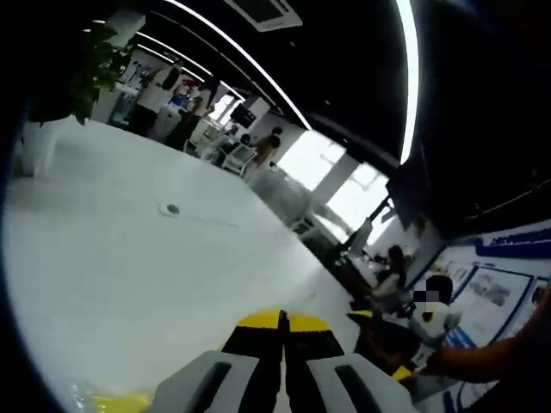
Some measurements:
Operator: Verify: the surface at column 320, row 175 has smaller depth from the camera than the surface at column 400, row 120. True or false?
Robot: false
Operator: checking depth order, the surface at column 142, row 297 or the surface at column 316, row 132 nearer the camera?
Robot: the surface at column 142, row 297
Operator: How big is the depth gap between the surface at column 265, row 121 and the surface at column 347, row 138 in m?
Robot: 1.92 m
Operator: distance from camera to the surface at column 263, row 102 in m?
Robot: 5.13 m
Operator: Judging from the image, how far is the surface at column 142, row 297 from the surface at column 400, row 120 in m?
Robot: 3.35 m
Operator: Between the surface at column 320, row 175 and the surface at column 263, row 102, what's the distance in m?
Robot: 3.23 m
